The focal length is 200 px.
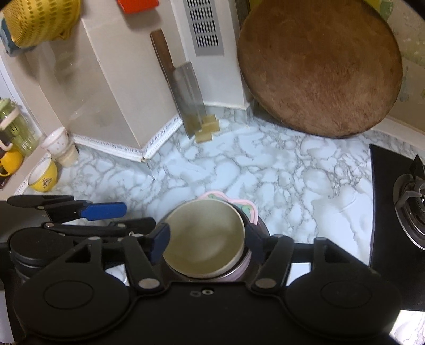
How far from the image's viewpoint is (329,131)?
0.42 m

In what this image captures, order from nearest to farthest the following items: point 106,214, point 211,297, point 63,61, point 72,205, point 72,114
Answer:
point 211,297 < point 72,205 < point 106,214 < point 63,61 < point 72,114

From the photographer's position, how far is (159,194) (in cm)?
42.3

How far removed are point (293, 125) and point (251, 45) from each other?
0.744ft

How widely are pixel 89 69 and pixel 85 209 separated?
0.29 meters

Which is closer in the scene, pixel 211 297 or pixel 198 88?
pixel 211 297

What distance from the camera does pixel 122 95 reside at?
1.087 feet

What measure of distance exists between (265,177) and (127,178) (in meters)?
0.34

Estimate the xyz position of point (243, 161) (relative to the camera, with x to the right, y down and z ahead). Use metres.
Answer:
(0.078, -0.043, 0.439)

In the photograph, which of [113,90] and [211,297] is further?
[113,90]

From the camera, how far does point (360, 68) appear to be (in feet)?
0.85

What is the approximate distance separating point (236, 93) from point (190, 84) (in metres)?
0.12

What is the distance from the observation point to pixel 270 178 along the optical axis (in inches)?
15.61

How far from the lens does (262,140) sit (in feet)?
1.56

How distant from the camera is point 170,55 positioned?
395 mm

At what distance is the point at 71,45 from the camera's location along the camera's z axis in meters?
0.24

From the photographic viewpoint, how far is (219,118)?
544 millimetres

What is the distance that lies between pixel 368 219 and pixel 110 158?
0.65 m

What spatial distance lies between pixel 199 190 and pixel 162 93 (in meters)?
0.24

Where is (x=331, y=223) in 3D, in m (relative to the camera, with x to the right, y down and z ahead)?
(0.220, 0.078, 0.302)

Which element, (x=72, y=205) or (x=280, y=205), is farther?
(x=280, y=205)

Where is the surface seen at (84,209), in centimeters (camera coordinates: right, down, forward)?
(-11.9, 2.7, 16.1)

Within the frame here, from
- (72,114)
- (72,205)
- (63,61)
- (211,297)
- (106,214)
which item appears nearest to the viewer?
(211,297)
